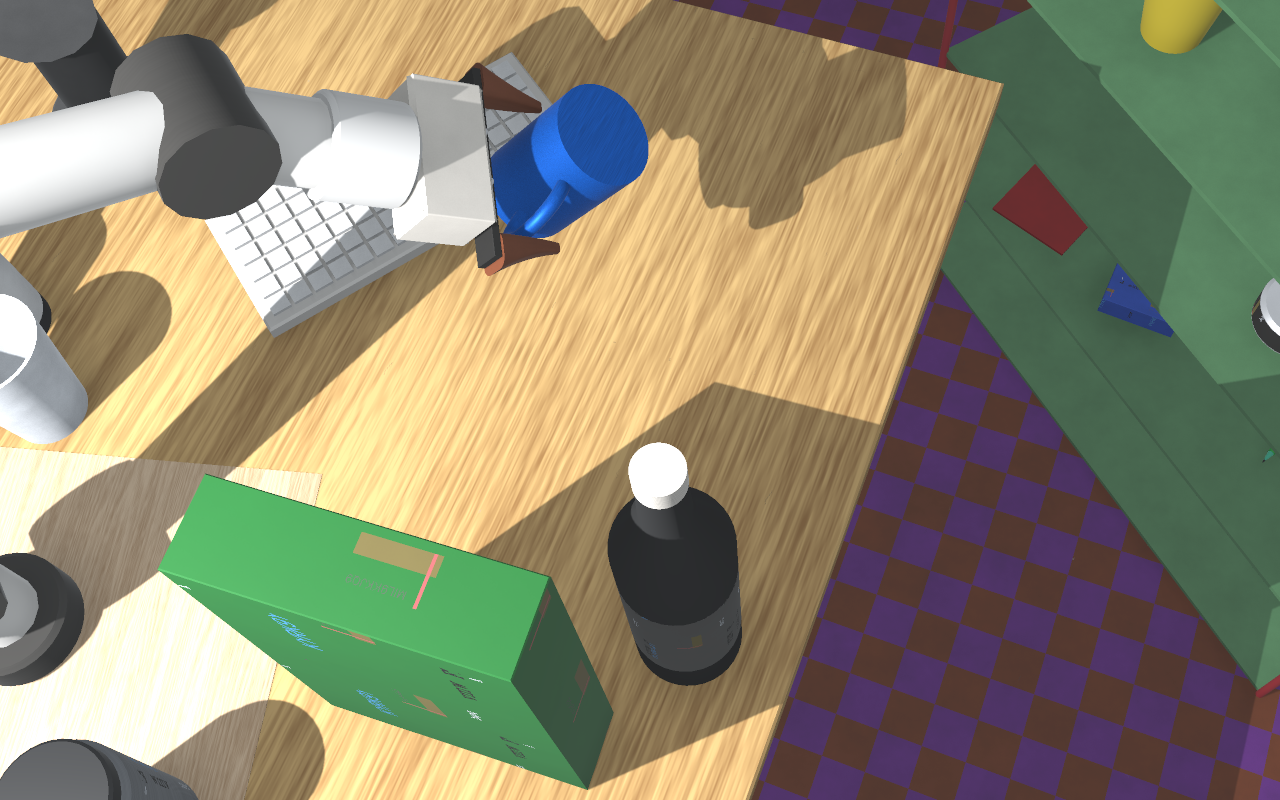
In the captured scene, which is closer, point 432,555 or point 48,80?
point 432,555

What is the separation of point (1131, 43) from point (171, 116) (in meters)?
0.924

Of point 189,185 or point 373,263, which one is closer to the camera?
point 189,185

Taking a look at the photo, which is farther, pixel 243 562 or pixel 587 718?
pixel 587 718

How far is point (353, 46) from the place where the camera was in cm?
120.9

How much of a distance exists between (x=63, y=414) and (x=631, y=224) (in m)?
0.470

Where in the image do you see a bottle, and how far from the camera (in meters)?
(676, 571), 0.745 meters

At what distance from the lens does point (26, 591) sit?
37.40 inches

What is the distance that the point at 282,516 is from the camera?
682mm

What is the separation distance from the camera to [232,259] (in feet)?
3.618

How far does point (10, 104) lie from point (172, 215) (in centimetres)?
21.4

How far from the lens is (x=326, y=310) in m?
1.090

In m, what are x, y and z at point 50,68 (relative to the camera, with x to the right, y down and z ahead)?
(-0.469, -0.264, 1.066)

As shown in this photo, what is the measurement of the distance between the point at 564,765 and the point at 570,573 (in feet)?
0.569

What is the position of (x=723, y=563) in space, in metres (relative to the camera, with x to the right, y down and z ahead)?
(0.048, 0.093, 0.764)

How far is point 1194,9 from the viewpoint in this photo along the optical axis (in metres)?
1.194

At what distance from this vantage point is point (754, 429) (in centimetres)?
101.3

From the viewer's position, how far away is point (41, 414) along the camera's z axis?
3.327 feet
